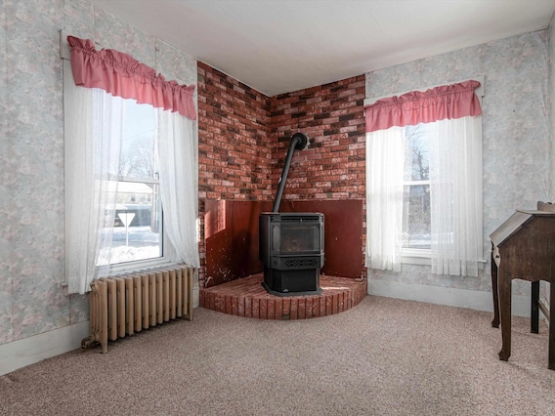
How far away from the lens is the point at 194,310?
3590mm

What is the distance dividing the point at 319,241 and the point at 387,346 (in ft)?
4.18

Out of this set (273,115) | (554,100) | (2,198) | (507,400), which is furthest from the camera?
(273,115)

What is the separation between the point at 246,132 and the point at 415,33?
2299 millimetres

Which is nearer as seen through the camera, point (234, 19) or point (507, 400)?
point (507, 400)

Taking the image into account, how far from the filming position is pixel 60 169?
2.57m

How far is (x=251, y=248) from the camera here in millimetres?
4462

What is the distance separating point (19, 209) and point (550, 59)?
15.2 feet

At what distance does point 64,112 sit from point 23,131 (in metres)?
0.33

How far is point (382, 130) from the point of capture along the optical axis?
4055 mm

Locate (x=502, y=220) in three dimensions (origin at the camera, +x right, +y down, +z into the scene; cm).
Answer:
(229, 12, 344)

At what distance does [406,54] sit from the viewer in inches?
148

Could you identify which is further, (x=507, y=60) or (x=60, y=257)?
(x=507, y=60)

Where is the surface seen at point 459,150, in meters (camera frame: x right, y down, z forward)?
(1.93, -0.61, 3.59)

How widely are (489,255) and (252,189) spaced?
9.53ft

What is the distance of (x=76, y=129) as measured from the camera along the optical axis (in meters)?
2.60

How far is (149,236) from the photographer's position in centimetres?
337

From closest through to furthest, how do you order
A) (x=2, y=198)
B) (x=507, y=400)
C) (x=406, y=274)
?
(x=507, y=400)
(x=2, y=198)
(x=406, y=274)

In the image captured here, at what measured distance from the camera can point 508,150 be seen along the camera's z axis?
11.2 ft

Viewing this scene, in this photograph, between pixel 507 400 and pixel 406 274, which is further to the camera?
pixel 406 274

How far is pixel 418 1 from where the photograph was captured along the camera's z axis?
2.78 metres

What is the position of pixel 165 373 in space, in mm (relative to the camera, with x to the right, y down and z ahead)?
(-739, 1093, 2212)

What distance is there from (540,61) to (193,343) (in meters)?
4.14
